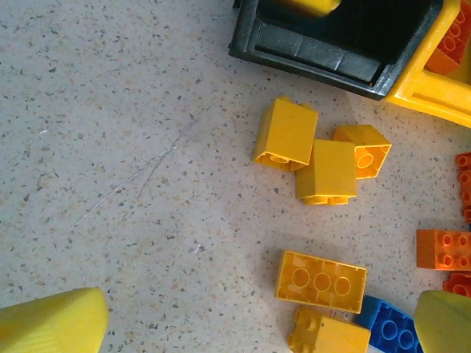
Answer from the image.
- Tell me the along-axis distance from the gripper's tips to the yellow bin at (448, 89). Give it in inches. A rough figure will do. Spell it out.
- Seven inches
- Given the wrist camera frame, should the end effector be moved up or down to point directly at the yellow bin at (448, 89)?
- Up
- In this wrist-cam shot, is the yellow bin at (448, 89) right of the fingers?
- Yes
